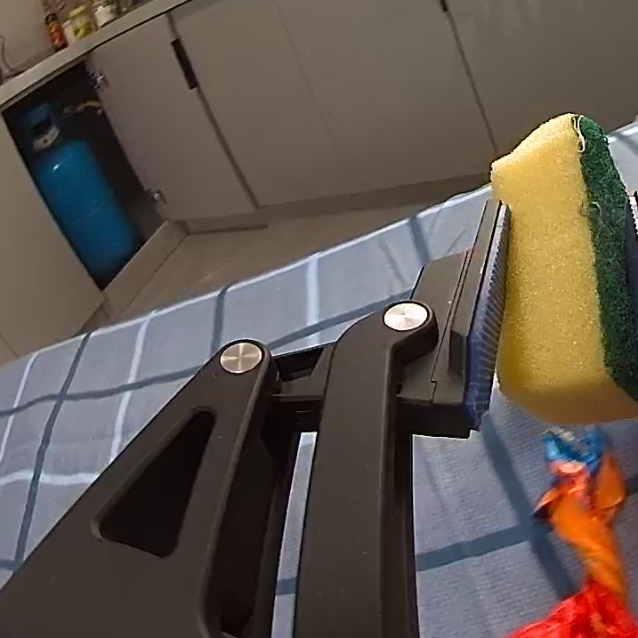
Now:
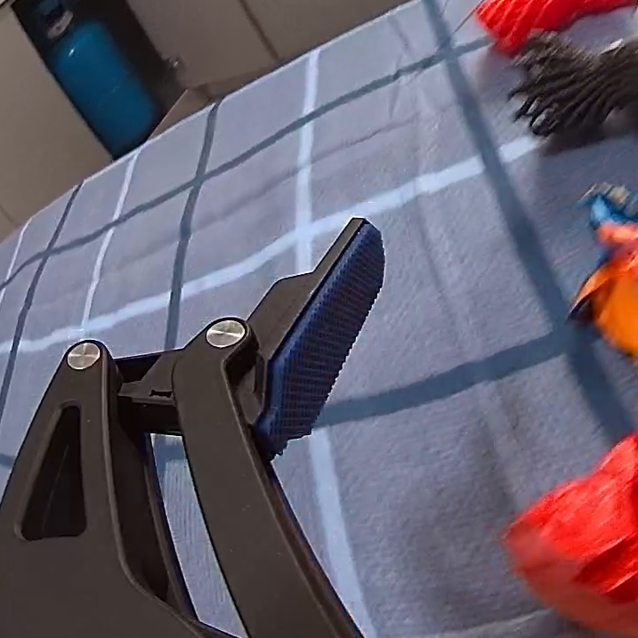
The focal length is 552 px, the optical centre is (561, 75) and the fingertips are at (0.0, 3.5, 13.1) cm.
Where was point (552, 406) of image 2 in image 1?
[520, 574]
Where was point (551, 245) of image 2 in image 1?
[518, 461]
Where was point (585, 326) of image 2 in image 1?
[542, 522]
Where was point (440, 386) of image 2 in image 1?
[438, 557]
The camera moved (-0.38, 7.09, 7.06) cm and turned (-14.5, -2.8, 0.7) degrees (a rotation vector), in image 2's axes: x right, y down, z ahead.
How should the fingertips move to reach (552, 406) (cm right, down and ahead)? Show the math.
Match in image 1: (520, 574)
Lens distortion: too large to triangulate
Depth by eye ≈ 15.6 cm
Right of the camera ≈ -0.3 cm
Down from the camera ≈ 10.8 cm
Offset = (right, down, depth) - fingertips = (-0.3, 10.8, 15.6) - (0.0, 3.5, 13.1) = (-0.3, 7.3, 2.5) cm
Between the fingers? no
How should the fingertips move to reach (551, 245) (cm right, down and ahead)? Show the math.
Match in image 1: (518, 461)
Lens distortion: too large to triangulate
Depth by eye ≈ 21.3 cm
Right of the camera ≈ -0.4 cm
Down from the camera ≈ 6.8 cm
Offset = (right, down, depth) - fingertips = (-0.4, 6.8, 21.3) - (0.0, 3.5, 13.1) = (-0.4, 3.3, 8.2) cm
Between the fingers? no
